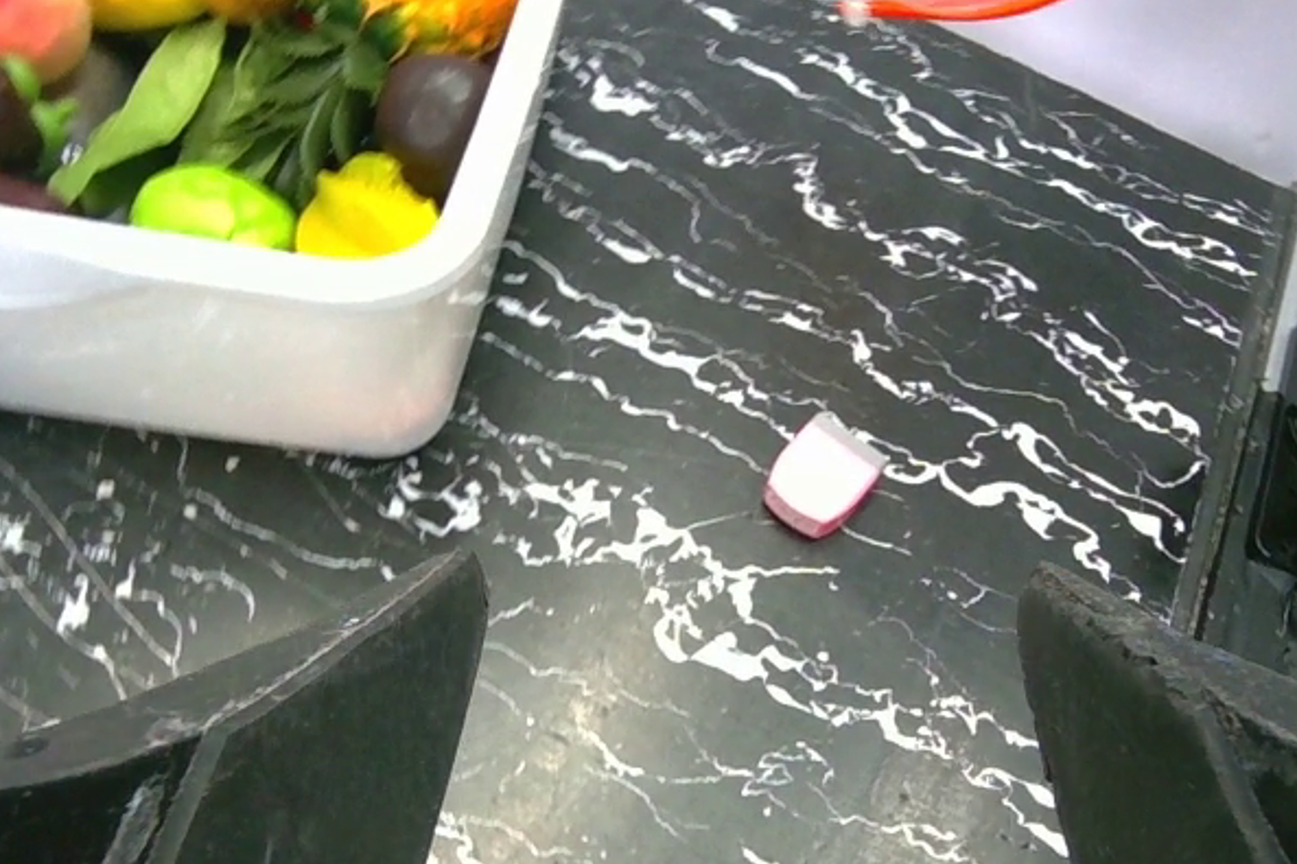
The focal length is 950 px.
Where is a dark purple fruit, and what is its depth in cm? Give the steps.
Location: (431, 99)
Endpoints: (403, 172), (447, 56)
Span in pixels = sqrt((447 - 403)^2 + (172 - 56)^2) = 124 px
Real span ≈ 5.4 cm
Distance from the camera = focal length * real span / span in pixels = 950 * 5.4 / 124 = 41.4 cm
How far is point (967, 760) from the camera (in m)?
0.404
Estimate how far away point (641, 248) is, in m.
0.524
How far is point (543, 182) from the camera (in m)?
0.536
